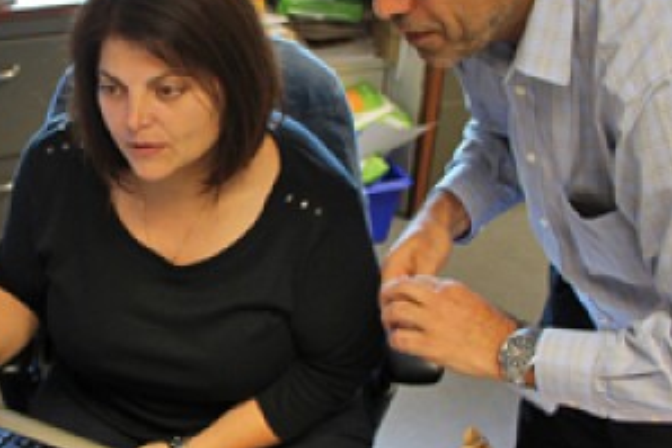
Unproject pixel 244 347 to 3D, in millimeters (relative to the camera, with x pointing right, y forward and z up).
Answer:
(-123, 1691, -167)

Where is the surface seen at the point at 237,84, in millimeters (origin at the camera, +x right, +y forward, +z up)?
(-125, 1597, 178)

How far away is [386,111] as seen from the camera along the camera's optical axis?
323cm

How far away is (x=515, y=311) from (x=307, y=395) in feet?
4.99

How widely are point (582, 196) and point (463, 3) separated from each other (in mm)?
278

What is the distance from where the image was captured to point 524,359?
138cm

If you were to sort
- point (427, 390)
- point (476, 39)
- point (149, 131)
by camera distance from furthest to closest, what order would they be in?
point (427, 390), point (149, 131), point (476, 39)

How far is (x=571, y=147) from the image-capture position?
139 cm

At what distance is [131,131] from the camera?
1578 millimetres

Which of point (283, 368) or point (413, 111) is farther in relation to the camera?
point (413, 111)

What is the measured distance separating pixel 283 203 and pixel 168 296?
7.8 inches

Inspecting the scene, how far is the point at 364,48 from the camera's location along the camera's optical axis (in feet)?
10.8

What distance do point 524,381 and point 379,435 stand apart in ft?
4.49

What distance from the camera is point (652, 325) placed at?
1.30m

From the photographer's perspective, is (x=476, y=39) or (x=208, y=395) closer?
(x=476, y=39)

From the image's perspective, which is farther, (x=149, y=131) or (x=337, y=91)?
(x=337, y=91)

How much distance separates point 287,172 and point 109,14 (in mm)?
320

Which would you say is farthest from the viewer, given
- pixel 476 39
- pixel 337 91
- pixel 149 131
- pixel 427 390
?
pixel 427 390

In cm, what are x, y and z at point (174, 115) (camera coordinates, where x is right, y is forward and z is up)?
(-20, 158, 14)

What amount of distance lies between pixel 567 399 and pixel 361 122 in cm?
188

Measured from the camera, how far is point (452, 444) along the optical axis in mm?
2719

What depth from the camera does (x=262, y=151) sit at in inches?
67.2

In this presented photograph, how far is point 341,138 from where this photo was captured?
1894mm
